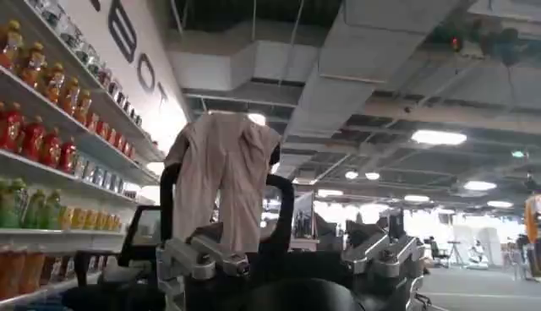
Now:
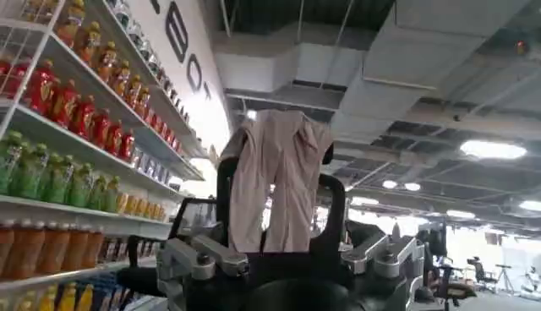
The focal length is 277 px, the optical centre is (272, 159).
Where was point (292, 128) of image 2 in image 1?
[236, 131]
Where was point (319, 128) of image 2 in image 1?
[265, 129]
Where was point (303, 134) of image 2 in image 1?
[248, 137]
